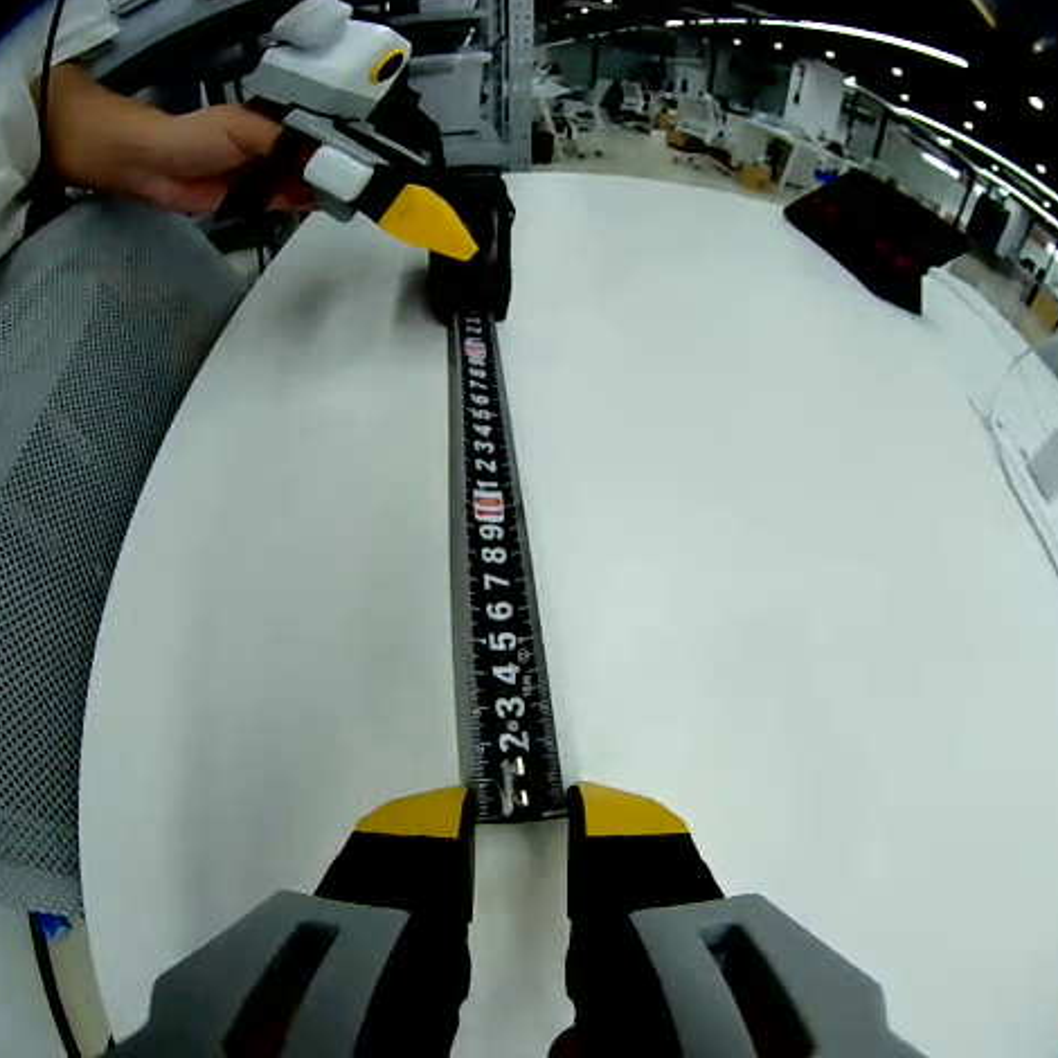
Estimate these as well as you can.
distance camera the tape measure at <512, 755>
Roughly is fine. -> roughly 12 centimeters
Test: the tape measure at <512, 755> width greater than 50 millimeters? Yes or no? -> no
